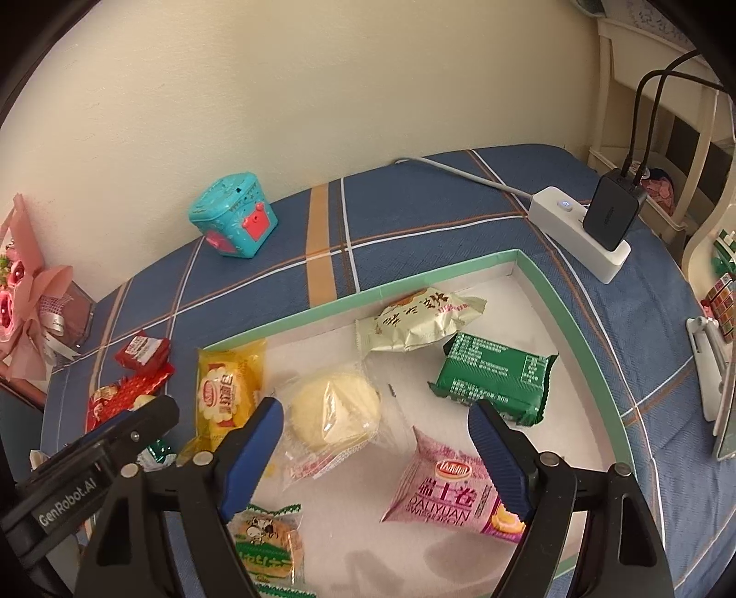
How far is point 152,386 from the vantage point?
23.8cm

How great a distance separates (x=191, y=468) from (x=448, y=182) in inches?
14.24

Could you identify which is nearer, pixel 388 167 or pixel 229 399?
pixel 229 399

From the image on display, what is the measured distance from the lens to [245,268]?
1.014 ft

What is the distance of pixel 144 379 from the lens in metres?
0.244

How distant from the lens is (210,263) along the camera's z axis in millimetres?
336

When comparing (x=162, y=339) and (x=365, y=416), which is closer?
(x=365, y=416)

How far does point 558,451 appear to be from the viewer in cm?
15.0

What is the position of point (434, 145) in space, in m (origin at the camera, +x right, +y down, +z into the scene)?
(0.090, -0.260, 0.346)

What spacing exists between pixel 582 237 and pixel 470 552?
0.906 feet

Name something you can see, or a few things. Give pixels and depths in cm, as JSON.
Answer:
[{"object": "round pale bun", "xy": [336, 410], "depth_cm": 15.3}, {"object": "pink packet", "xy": [453, 492], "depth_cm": 12.5}, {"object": "cream packet", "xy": [421, 318], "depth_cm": 18.1}, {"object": "green packet", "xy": [495, 377], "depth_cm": 16.2}]

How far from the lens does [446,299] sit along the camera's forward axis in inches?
7.44

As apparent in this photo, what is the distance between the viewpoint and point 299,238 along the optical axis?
30.7cm

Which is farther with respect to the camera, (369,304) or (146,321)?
(146,321)

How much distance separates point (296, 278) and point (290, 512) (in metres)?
0.210

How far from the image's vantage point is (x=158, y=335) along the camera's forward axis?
29.0cm

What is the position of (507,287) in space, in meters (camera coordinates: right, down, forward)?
(0.115, -0.031, 0.222)

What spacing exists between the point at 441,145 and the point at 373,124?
0.106 meters
